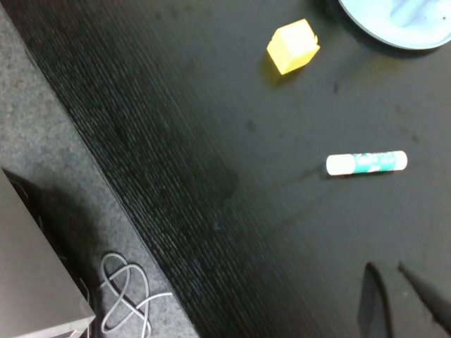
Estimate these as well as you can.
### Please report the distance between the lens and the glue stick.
44.8 centimeters

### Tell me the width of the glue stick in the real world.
2.1 centimeters

